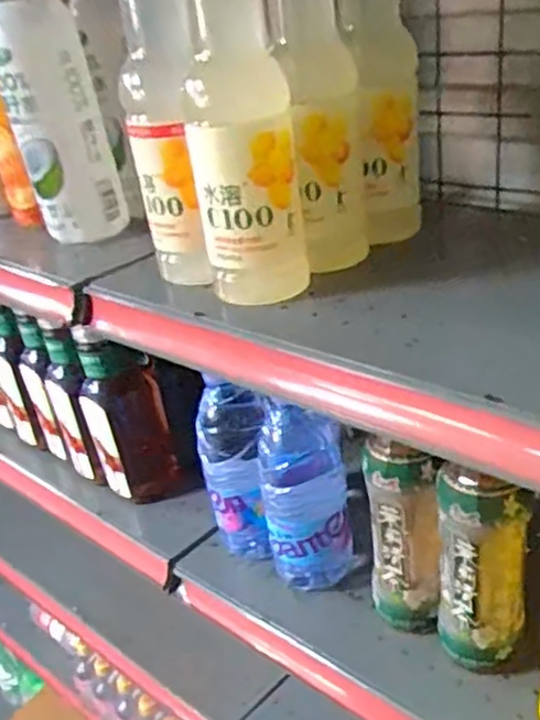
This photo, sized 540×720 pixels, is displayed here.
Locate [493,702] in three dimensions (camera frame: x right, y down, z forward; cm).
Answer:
(16.3, 25.0, 48.8)

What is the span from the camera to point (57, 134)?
0.611 m

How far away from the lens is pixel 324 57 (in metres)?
0.466

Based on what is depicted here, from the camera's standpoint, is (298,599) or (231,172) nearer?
(231,172)

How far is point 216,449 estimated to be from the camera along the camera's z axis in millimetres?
629

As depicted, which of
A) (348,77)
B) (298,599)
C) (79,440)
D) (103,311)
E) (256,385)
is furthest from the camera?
(79,440)

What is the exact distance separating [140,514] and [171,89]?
44.8 centimetres

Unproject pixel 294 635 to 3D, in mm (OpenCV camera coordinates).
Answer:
(21, 233, 586)

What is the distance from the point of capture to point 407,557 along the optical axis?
0.511m

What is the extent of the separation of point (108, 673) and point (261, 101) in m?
1.003

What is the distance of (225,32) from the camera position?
473mm

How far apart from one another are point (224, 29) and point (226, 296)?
15.9cm

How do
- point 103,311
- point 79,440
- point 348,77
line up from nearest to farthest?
point 348,77, point 103,311, point 79,440

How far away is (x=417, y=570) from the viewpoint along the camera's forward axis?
526 mm

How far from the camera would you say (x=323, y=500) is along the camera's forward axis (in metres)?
0.616

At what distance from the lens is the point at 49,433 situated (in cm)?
85.9

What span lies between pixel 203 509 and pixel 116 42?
433 millimetres

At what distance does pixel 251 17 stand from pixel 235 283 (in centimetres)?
15.7

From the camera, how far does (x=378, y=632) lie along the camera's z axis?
1.853 ft

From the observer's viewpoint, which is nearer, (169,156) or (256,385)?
(256,385)

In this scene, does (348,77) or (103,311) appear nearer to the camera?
(348,77)

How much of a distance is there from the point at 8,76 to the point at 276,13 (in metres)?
0.239

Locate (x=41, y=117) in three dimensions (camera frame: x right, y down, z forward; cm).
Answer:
(-17.3, -18.3, 60.5)
